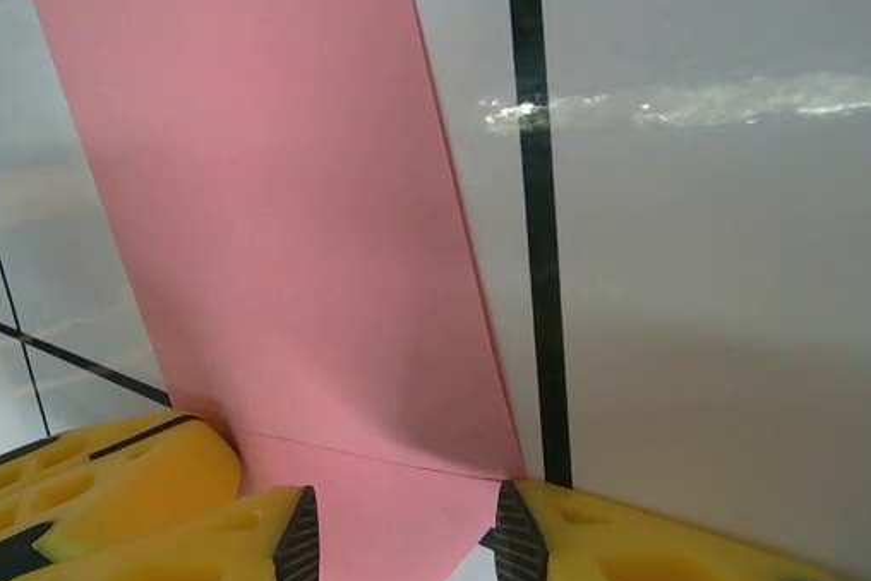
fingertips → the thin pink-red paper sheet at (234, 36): 7.7 centimeters
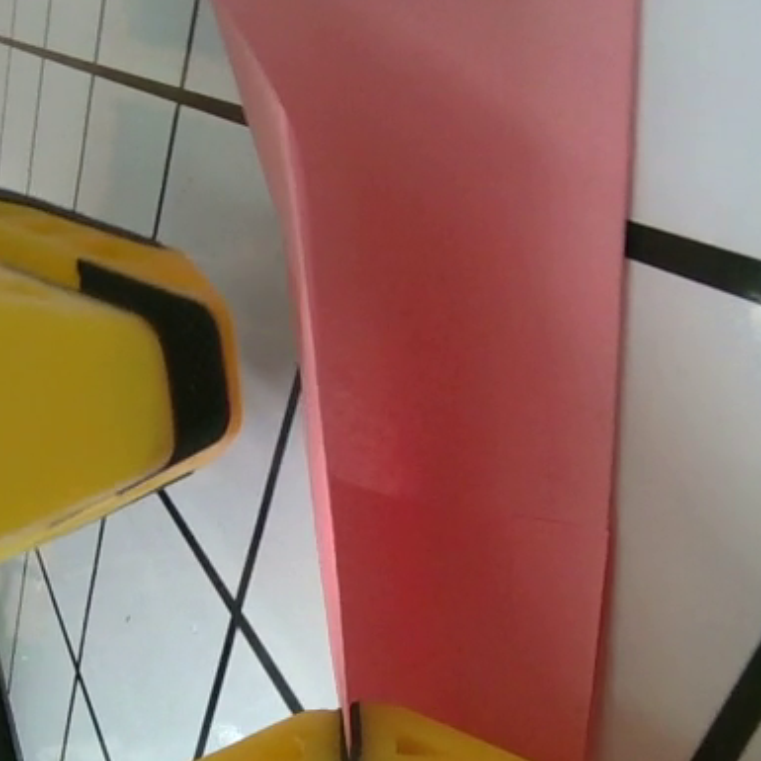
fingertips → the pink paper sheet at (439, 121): 8.9 centimeters
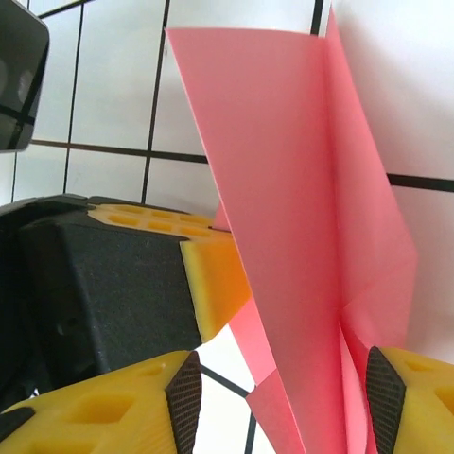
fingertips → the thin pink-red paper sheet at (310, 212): 5.2 centimeters
